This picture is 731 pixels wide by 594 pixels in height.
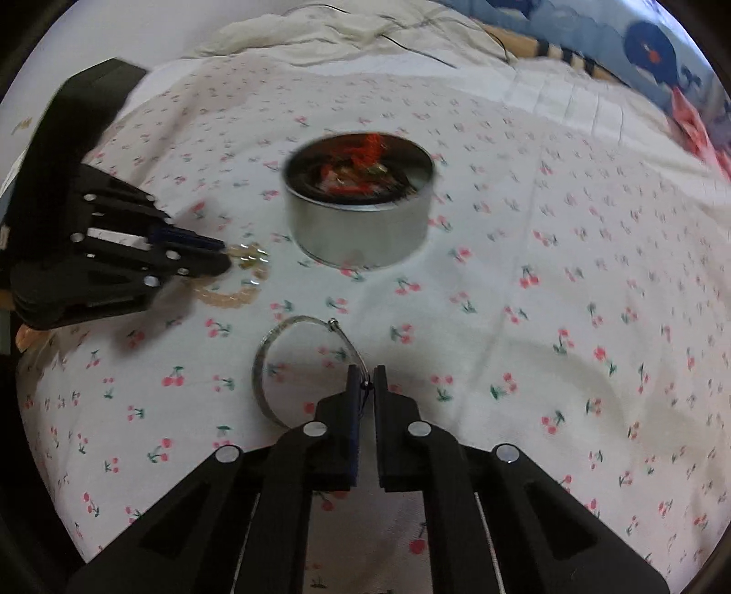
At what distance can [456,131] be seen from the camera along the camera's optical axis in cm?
25.2

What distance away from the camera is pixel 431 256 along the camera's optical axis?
0.17 metres

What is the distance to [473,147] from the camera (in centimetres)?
23.5

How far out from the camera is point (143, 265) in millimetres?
109

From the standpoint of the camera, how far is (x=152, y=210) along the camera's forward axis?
13.7cm

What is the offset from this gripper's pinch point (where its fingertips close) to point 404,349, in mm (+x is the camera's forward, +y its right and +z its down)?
(4, 17, -16)

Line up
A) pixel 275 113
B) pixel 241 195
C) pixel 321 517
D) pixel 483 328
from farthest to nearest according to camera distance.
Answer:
pixel 275 113 → pixel 241 195 → pixel 483 328 → pixel 321 517

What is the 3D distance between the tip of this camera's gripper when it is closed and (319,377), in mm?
25

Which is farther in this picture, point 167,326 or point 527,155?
point 527,155

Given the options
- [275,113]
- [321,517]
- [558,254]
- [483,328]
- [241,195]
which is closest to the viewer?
[321,517]

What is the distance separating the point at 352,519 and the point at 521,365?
0.10 m

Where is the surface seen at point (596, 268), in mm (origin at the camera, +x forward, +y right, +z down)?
(144, 158, -26)

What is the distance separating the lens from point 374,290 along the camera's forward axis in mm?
155

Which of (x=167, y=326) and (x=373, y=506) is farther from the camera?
(x=167, y=326)

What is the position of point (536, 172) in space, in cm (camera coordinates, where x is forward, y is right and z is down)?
(20.8, 15.9, -12.7)

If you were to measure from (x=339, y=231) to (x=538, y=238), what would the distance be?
0.13 m

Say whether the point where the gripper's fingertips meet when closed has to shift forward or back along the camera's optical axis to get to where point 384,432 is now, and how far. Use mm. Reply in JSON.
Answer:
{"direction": "back", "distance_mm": 50}

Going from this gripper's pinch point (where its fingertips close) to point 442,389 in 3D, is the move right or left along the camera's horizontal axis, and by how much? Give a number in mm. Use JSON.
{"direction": "right", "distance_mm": 33}

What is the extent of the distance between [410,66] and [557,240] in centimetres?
49.4

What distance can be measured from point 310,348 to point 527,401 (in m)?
0.11

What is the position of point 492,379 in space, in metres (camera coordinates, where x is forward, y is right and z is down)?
(0.119, 0.058, 0.034)

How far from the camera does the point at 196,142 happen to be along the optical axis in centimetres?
28.2

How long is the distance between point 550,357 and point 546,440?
0.04 metres

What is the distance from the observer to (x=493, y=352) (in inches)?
4.91

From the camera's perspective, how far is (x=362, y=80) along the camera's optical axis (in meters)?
0.36

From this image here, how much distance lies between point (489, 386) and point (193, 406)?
15.3 centimetres

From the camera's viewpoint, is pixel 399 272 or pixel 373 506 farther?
pixel 399 272
